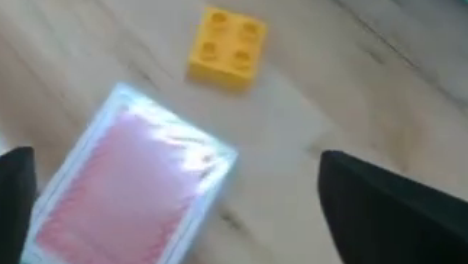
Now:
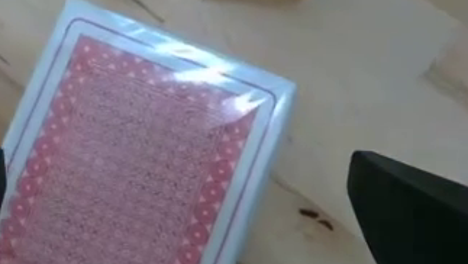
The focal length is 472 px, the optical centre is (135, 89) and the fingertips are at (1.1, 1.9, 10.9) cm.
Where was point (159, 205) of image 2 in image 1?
[150, 209]
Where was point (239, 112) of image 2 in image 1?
[204, 162]
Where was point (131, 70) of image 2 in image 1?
[145, 128]
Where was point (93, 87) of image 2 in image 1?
[123, 135]
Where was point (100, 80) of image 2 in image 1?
[127, 132]
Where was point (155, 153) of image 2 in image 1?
[152, 178]
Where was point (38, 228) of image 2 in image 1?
[79, 210]
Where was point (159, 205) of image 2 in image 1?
[150, 209]
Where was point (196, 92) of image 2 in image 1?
[179, 146]
